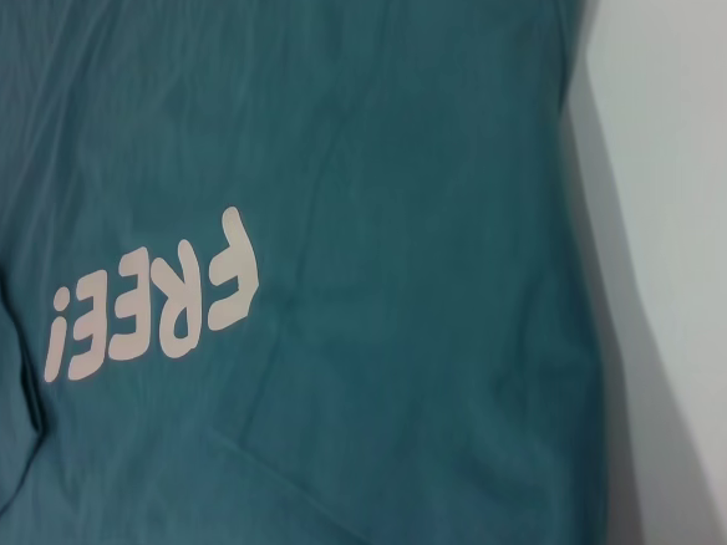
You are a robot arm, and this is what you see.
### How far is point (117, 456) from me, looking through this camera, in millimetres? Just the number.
350

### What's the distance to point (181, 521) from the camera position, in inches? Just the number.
12.1

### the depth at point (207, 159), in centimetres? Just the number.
34.5

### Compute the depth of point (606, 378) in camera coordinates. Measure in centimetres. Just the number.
19.7

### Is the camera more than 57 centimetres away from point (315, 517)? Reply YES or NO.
NO.

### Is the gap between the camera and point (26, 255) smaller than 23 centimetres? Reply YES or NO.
NO.

